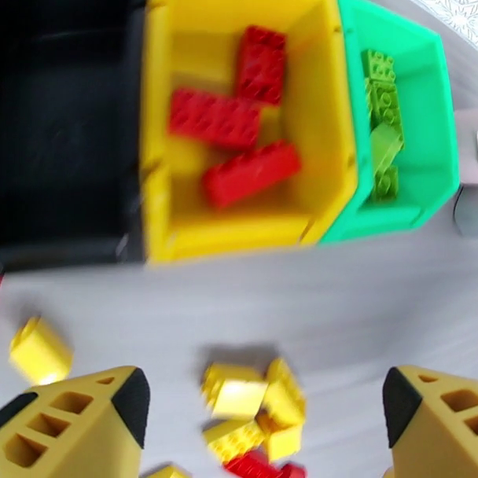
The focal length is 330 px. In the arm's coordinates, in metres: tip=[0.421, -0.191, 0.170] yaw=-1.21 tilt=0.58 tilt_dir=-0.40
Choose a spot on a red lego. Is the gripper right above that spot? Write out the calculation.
Red lego: at (252, 171)
Where the gripper would land: (167, 284)
Error right in the picture ≈ 0.048 m
Error up in the picture ≈ 0.079 m
Picture right, in the arm's axes = (cos(yaw), sin(yaw)) = (cos(-1.21), sin(-1.21)) = (0.353, -0.936)
Picture up, in the arm's axes = (-sin(yaw), cos(yaw)) = (0.936, 0.353)
Move = error right × picture right + error up × picture up = 0.048 × (0.353, -0.936) + 0.079 × (0.936, 0.353) = (0.091, -0.017) m
New position = tip + move = (0.421, -0.191) + (0.091, -0.017) = (0.512, -0.208) m
Distance to move = √(0.091² + (-0.017)²) = 0.093 m
Lined up (within 0.02 m)? 0.093 ≥ 0.02, so no
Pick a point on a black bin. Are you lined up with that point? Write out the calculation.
Black bin: at (43, 193)
Where the gripper would land: (167, 284)
Error right in the picture ≈ -0.091 m
Error up in the picture ≈ 0.067 m
Picture right, in the arm's axes = (cos(yaw), sin(yaw)) = (cos(-1.21), sin(-1.21)) = (0.353, -0.936)
Picture up, in the arm's axes = (-sin(yaw), cos(yaw)) = (0.936, 0.353)
Move = error right × picture right + error up × picture up = -0.091 × (0.353, -0.936) + 0.067 × (0.936, 0.353) = (0.031, 0.109) m
New position = tip + move = (0.421, -0.191) + (0.031, 0.109) = (0.452, -0.082) m
Distance to move = √(0.031² + 0.109²) = 0.113 m
Lined up (within 0.02 m)? 0.113 ≥ 0.02, so no
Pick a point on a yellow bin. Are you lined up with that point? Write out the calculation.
Yellow bin: at (191, 35)
Where the gripper would land: (167, 284)
Error right in the picture ≈ 0.009 m
Error up in the picture ≈ 0.188 m
Picture right, in the arm's axes = (cos(yaw), sin(yaw)) = (cos(-1.21), sin(-1.21)) = (0.353, -0.936)
Picture up, in the arm's axes = (-sin(yaw), cos(yaw)) = (0.936, 0.353)
Move = error right × picture right + error up × picture up = 0.009 × (0.353, -0.936) + 0.188 × (0.936, 0.353) = (0.179, 0.058) m
New position = tip + move = (0.421, -0.191) + (0.179, 0.058) = (0.600, -0.133) m
Distance to move = √(0.179² + 0.058²) = 0.188 m
Lined up (within 0.02 m)? 0.188 ≥ 0.02, so no
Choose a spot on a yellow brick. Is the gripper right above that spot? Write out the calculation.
Yellow brick: at (233, 391)
Where the gripper would land: (167, 284)
Error right in the picture ≈ 0.039 m
Error up in the picture ≈ -0.081 m
Picture right, in the arm's axes = (cos(yaw), sin(yaw)) = (cos(-1.21), sin(-1.21)) = (0.353, -0.936)
Picture up, in the arm's axes = (-sin(yaw), cos(yaw)) = (0.936, 0.353)
Move = error right × picture right + error up × picture up = 0.039 × (0.353, -0.936) + (-0.081) × (0.936, 0.353) = (-0.062, -0.065) m
New position = tip + move = (0.421, -0.191) + (-0.062, -0.065) = (0.359, -0.256) m
Distance to move = √((-0.062)² + (-0.065)²) = 0.090 m
Lined up (within 0.02 m)? 0.090 ≥ 0.02, so no
